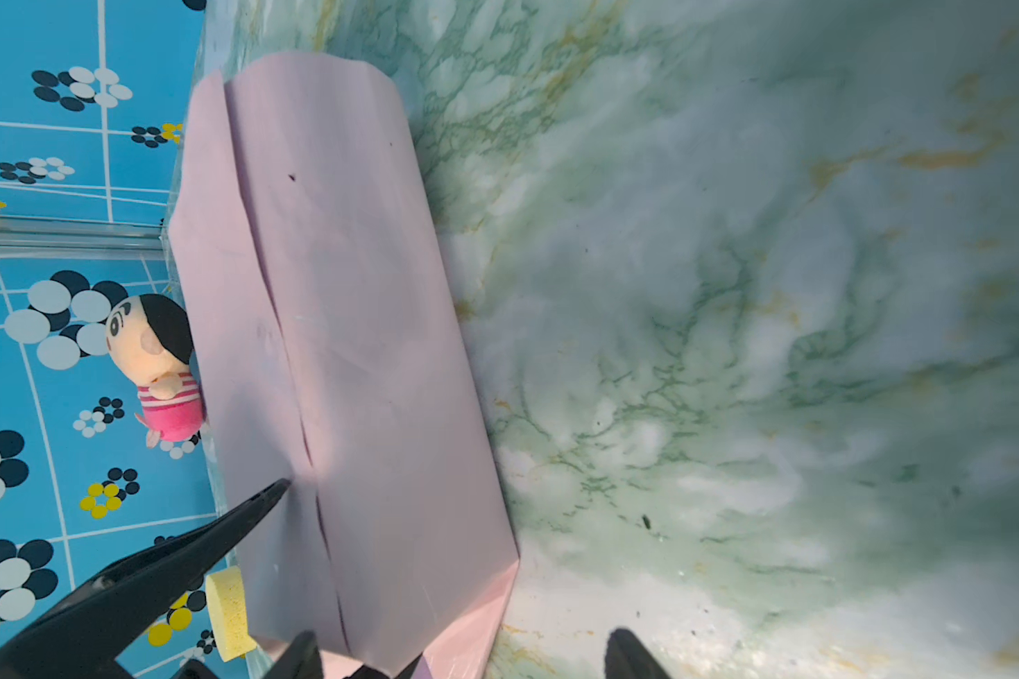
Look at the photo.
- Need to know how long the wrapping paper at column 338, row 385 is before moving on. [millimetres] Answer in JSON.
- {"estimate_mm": 203}
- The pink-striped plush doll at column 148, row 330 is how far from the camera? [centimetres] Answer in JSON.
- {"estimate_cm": 55.6}
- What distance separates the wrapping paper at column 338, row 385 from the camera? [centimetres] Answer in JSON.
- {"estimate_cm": 15.7}
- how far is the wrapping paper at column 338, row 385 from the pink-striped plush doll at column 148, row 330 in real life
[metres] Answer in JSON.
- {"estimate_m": 0.519}
